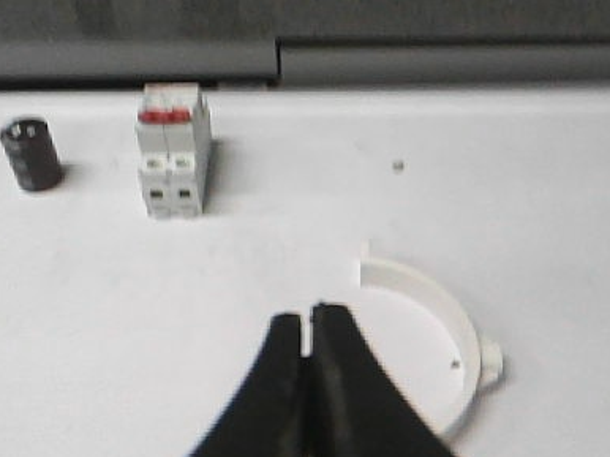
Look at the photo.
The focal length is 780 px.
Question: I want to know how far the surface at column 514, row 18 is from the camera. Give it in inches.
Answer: Roughly 20.9 in from the viewpoint.

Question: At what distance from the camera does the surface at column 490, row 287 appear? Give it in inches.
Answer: I'd estimate 18.3 in.

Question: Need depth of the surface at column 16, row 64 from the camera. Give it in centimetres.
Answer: Approximately 58.2 cm.

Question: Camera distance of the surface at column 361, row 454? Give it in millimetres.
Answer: Approximately 78 mm.

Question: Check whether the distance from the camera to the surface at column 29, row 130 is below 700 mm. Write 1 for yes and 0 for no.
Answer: 1

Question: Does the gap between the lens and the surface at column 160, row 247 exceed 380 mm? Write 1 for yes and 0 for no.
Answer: 1

